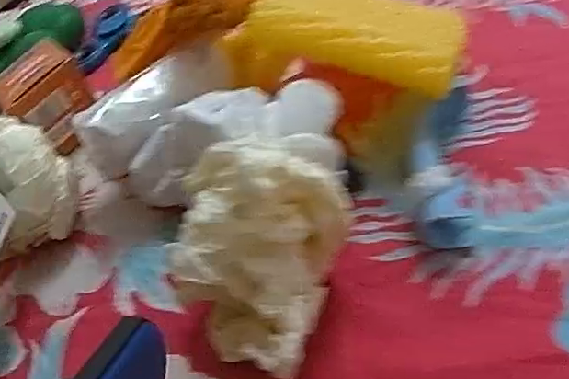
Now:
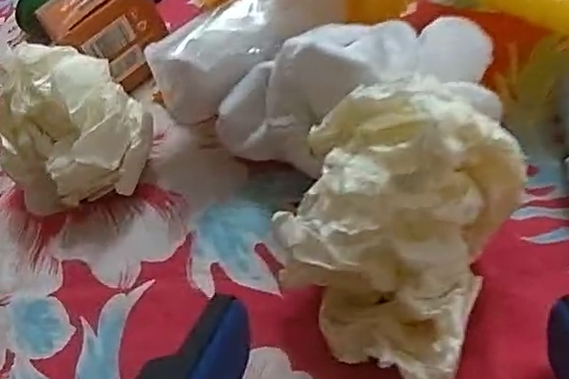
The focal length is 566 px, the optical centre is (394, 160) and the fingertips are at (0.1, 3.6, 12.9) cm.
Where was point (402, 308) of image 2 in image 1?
[254, 312]
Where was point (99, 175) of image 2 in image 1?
[36, 224]
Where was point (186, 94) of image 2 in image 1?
[106, 155]
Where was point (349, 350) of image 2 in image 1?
[228, 352]
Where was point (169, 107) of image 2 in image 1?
[97, 165]
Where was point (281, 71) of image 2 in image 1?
[174, 133]
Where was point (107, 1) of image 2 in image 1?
[45, 76]
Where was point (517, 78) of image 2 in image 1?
[381, 124]
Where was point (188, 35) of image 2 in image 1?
[104, 106]
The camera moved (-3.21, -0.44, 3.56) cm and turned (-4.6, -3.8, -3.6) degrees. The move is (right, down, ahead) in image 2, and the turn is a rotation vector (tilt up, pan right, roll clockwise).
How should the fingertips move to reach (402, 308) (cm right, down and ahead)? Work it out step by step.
Match in image 1: (254, 312)
Lens distortion: small
With the camera's turn undone = (254, 312) rotated by (4.6, 3.8, 3.6) degrees = (288, 255)
Shift in x = 288 - 402 = -114 px
Pixels from centre = 288 - 394 = -106 px
Depth = (focal length * move right - pixels from centre * move ahead) / shift = (566 * (-3.21) - (-106) * 3.56) / (-114) = (-1816.86 - (-377.36)) / (-114) = -1439.5 / (-114) = 12.6 cm
Right of the camera = (x - centre x) * depth / focal length = (402 - 394) * 12.6 / 566 = 0.2 cm
Down from the camera = (y - centre y) * depth / focal length = (308 - 160) * 12.6 / 566 = 3.3 cm
From the fingertips = (right, down, depth) - fingertips = (0.2, 3.3, 12.6) - (0.1, 3.6, 12.9) = (0.1, -0.3, -0.3) cm
Would the fingertips close on that exact spot? yes
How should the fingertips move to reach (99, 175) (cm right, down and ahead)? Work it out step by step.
Match in image 1: (36, 224)
Lens distortion: too large to triangulate
Estimated depth ≈ 17.1 cm
Right of the camera ≈ -9.9 cm
Down from the camera ≈ 0.5 cm
From the fingertips = (right, down, depth) - fingertips = (-9.9, 0.5, 17.1) - (0.1, 3.6, 12.9) = (-10.0, -3.1, 4.2) cm
Would the fingertips close on that exact spot? no
